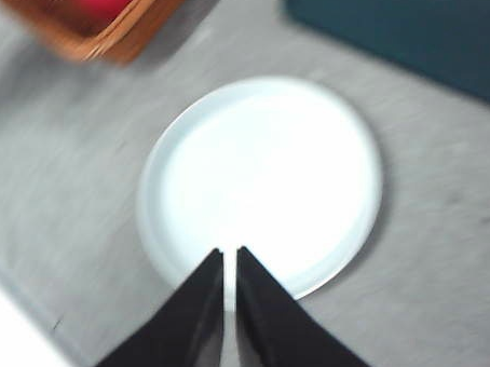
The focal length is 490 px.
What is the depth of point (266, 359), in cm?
7.9
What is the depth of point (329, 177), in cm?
36.7
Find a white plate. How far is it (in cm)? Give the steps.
Location: (268, 168)
Opposite edges: (137, 212), (380, 169)
Span in pixels = sqrt((380 - 137)^2 + (212 - 169)^2) = 247 px
True span: about 18.9 cm
Distance from the camera = focal length * true span / span in pixels = 490 * 18.9 / 247 = 37.5 cm
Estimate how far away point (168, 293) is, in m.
0.37
